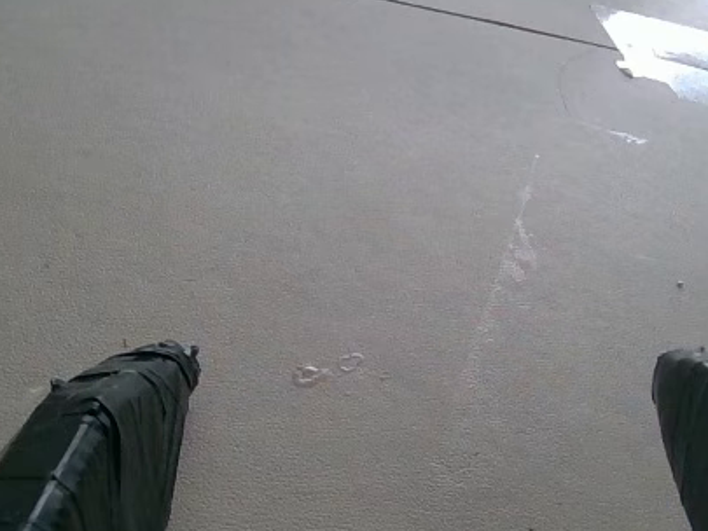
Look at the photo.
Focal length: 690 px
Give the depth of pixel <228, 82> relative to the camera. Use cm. 20.4
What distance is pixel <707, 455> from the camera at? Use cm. 8.4
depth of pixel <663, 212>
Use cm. 20.9
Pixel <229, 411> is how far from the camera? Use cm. 12.0
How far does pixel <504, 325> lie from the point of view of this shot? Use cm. 15.4
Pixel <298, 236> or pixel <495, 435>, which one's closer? pixel <495, 435>
